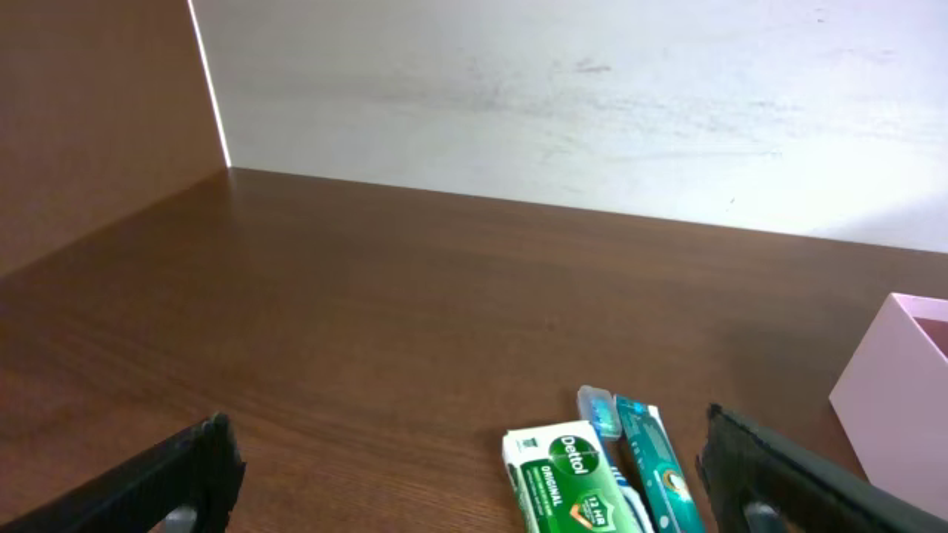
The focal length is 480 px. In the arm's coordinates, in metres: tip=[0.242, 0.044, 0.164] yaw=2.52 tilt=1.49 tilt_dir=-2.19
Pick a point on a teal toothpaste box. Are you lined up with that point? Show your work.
Teal toothpaste box: at (670, 475)
Where the gripper would land, going straight down: below the image
Offset right in the image ≈ 0.112 m
Offset up in the image ≈ 0.103 m
Image right, in the arm's axes = (cos(yaw), sin(yaw)) = (cos(2.52), sin(2.52)) = (-0.813, 0.582)
Image up, in the arm's axes = (-sin(yaw), cos(yaw)) = (-0.582, -0.813)
Move = offset right × image right + offset up × image up = 0.112 × (-0.813, 0.582) + 0.103 × (-0.582, -0.813) = (-0.151, -0.019) m
Target = tip + move = (0.242, 0.044) + (-0.151, -0.019) = (0.091, 0.025) m
Distance to move = √((-0.151)² + (-0.019)²) = 0.152 m
Lined up (within 0.02 m)? 0.152 ≥ 0.02, so no
